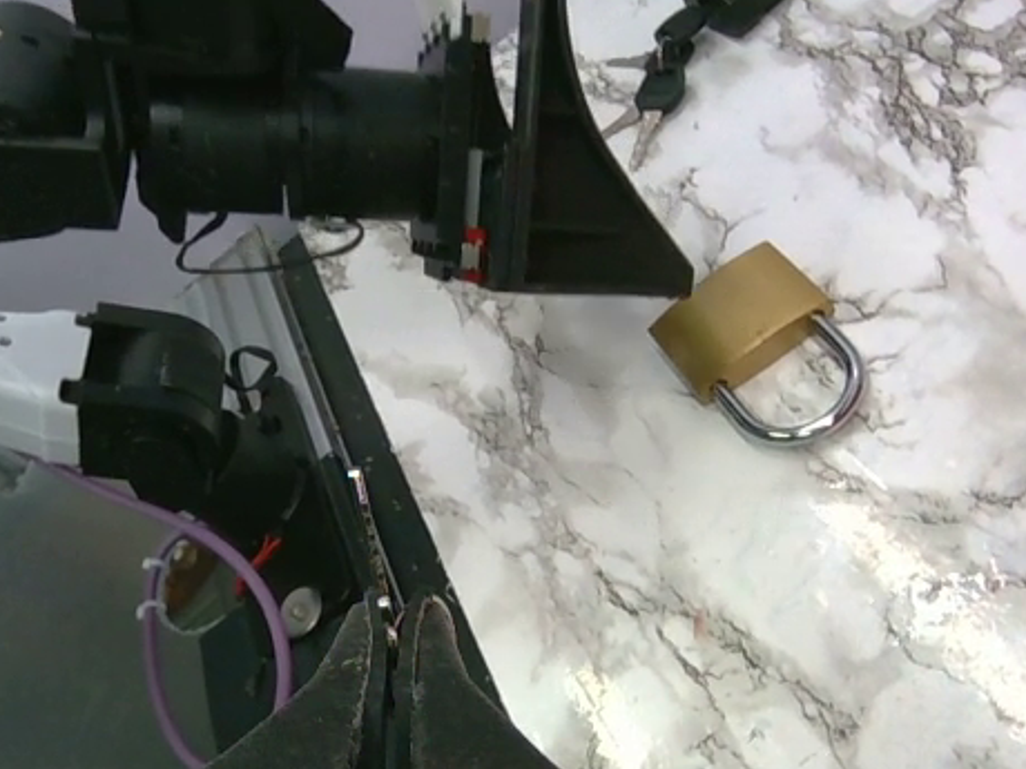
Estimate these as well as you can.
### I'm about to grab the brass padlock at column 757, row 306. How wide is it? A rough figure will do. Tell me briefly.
6 cm wide.

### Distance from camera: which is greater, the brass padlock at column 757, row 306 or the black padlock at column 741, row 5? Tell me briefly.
The black padlock is deeper.

